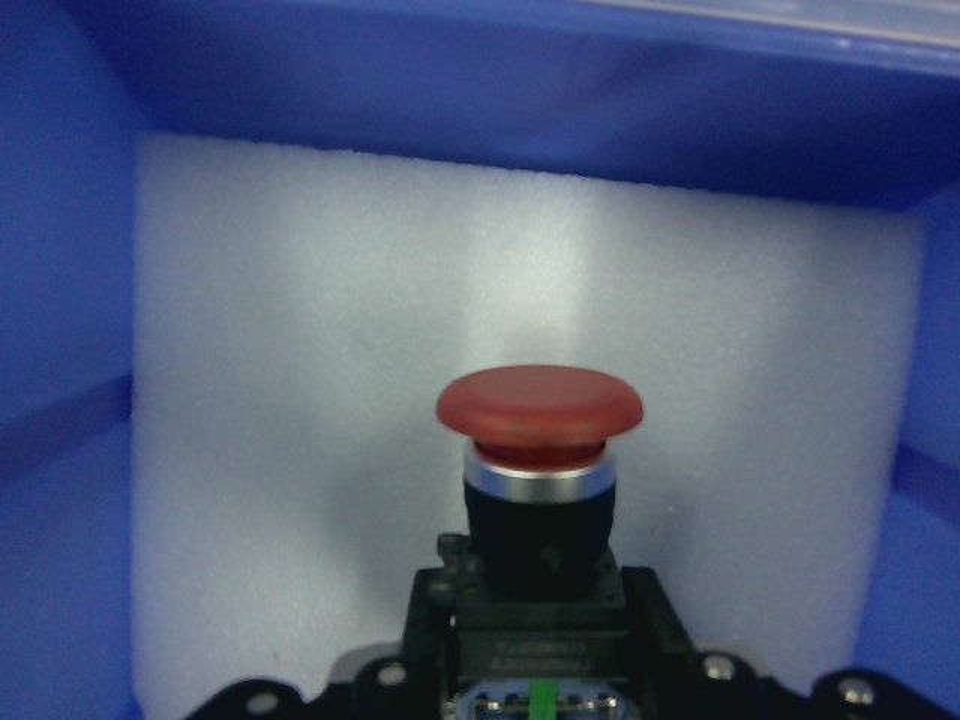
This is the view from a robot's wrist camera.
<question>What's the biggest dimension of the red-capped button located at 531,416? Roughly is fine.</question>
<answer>About 4cm</answer>
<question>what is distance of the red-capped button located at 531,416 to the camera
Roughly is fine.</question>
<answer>About 13cm</answer>
